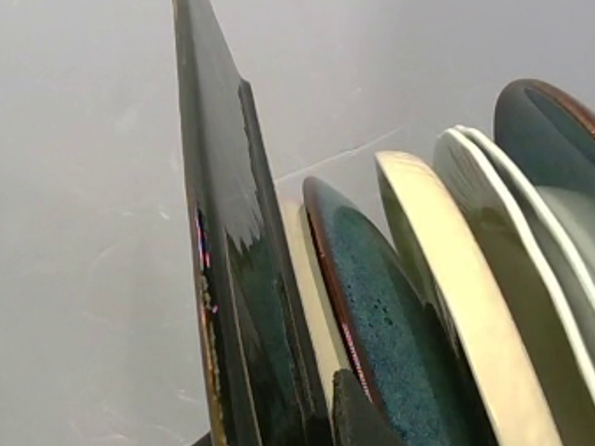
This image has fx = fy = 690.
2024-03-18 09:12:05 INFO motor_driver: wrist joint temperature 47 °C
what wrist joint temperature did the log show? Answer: 47 °C
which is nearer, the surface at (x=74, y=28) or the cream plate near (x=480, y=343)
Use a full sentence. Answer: Looking at the surface at (x=74, y=28) and the cream plate near (x=480, y=343), what sits nearer the lens is the cream plate near (x=480, y=343).
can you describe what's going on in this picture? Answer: several plates are standing on edge in a row, seen from a low angle against a plain pale background. some are dark with brown rims and others are pale, and a dark, shiny, flat-sided object stands in front on the left.
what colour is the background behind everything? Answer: it's a pale grey.
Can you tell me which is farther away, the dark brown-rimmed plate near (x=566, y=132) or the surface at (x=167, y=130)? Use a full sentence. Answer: Between the dark brown-rimmed plate near (x=566, y=132) and the surface at (x=167, y=130), the greater distance from the camera belongs to the surface at (x=167, y=130).
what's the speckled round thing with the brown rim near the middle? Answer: a plate
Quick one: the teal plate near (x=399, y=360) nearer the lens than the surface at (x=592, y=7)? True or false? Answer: true
